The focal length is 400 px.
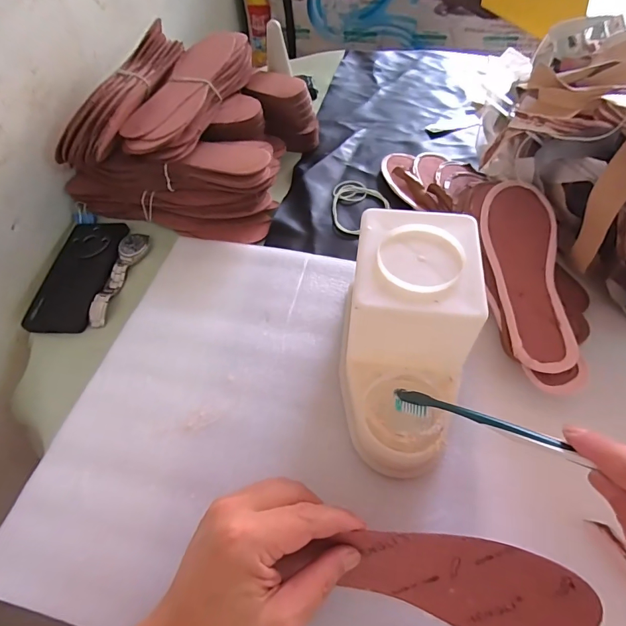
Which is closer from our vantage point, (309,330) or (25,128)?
(309,330)

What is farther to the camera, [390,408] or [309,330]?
[309,330]

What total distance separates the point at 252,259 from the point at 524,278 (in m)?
0.289

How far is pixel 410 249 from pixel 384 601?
256 mm

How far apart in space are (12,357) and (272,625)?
0.446 meters

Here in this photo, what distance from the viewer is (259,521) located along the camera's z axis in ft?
0.791

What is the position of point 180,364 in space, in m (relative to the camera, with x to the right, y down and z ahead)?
(-0.128, 0.050, 0.385)

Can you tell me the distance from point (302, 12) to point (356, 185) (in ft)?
2.035

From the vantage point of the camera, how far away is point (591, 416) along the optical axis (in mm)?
330

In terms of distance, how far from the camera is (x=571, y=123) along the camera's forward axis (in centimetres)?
39.3

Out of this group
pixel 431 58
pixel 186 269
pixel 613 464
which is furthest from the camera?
pixel 431 58

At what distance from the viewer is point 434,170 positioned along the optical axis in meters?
0.543

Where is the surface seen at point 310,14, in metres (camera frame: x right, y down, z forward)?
(-0.007, -0.675, 0.902)

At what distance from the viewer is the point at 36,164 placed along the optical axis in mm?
489

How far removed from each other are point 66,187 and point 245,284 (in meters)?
0.299

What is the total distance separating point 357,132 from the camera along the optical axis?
618 mm

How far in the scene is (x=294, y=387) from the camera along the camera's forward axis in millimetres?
379

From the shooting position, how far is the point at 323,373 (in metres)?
0.385

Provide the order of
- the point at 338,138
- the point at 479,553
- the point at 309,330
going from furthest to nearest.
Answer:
the point at 338,138 > the point at 309,330 > the point at 479,553

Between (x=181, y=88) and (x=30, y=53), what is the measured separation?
0.168m

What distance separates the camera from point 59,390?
432 millimetres

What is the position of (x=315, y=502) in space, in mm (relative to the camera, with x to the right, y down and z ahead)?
(2, 130, 273)

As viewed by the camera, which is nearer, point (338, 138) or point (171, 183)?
point (171, 183)
